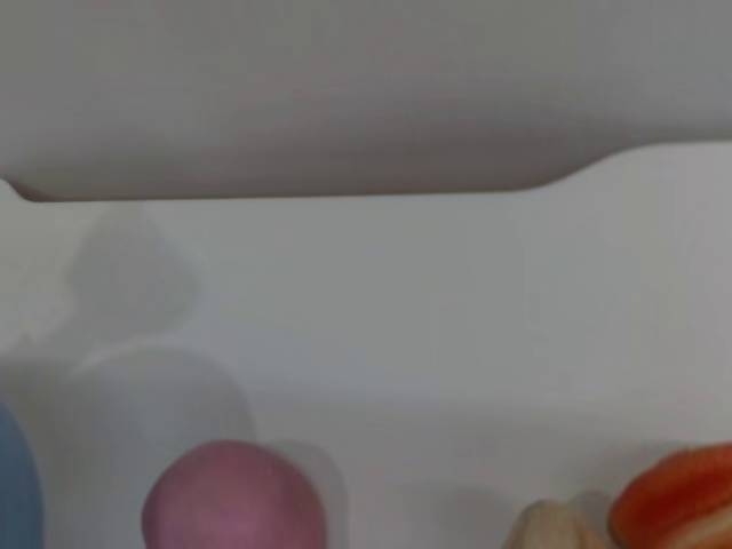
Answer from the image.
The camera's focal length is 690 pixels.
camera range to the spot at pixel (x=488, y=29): 28.6 centimetres
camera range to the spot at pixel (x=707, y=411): 24.5 centimetres
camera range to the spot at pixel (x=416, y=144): 35.3 centimetres
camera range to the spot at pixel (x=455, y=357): 28.6 centimetres
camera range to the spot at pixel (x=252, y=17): 30.3 centimetres
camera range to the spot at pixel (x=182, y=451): 30.2 centimetres
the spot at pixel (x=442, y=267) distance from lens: 31.3 centimetres
